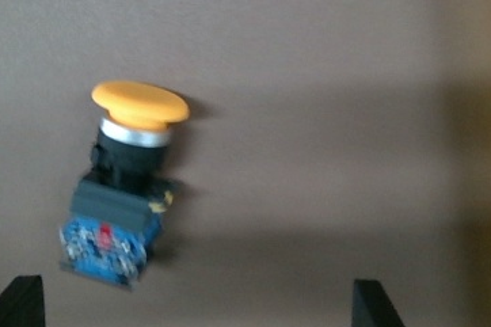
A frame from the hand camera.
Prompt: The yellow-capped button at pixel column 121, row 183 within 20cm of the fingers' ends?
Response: Yes

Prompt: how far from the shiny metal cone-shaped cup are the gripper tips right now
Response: No shiny metal cone-shaped cup in view

